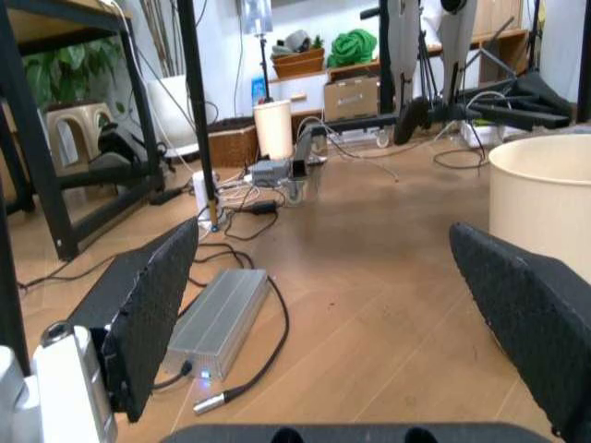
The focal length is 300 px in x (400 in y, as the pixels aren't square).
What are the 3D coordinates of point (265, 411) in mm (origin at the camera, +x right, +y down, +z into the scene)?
(-48, 235, 492)

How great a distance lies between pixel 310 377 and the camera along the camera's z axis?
0.53 meters

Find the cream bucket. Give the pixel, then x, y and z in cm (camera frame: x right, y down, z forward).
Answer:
[544, 197], at (31.8, -2.2, 37.6)

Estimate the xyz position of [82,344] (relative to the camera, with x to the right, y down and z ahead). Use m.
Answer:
(-0.046, 0.020, 0.064)

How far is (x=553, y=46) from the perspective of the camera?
1.78m

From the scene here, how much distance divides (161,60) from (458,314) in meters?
2.51

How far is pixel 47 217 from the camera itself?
1.07m

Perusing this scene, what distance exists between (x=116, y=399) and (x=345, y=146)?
1.98m

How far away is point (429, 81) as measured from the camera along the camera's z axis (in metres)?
2.05

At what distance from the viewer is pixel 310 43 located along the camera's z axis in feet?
7.36

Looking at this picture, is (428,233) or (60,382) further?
(428,233)

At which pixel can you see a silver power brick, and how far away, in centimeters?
(218,319), 62.7 centimeters

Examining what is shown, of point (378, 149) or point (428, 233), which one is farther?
point (378, 149)

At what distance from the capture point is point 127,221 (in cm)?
141.7

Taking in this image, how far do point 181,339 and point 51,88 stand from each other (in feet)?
7.83

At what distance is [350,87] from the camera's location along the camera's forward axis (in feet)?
6.49

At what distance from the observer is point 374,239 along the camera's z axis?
91.3cm

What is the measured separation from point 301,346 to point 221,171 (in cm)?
152.9
